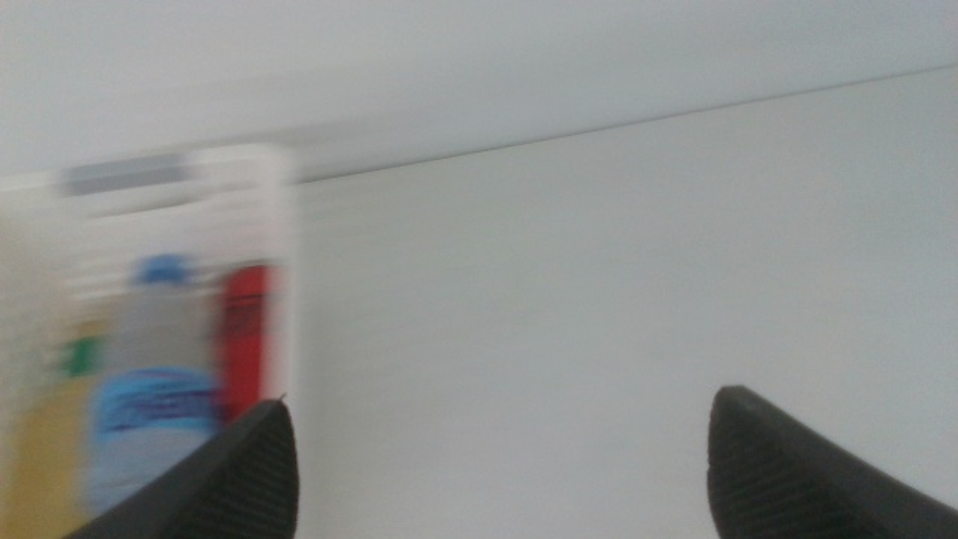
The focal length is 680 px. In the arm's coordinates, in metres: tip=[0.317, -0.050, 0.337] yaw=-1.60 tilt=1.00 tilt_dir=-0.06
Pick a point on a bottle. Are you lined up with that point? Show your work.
Bottle: at (154, 421)
Going straight down, the gripper lands: below the image
Gap right in the image ≈ -0.164 m
Gap up in the image ≈ 0.100 m
Image right, in the arm's axes = (cos(yaw), sin(yaw)) = (cos(-1.60), sin(-1.60)) = (-0.029, -1.000)
Image up, in the arm's axes = (-sin(yaw), cos(yaw)) = (1.000, -0.029)
Move = gap right · image right + gap up · image up = -0.164 · (-0.029, -1.000) + 0.100 · (1.000, -0.029) = (0.105, 0.161) m
Goal = tip + move = (0.317, -0.050) + (0.105, 0.161) = (0.422, 0.111) m
Distance to move = √(0.105² + 0.161²) = 0.192 m
Lined up (within 0.02 m)? 0.192 ≥ 0.02, so no
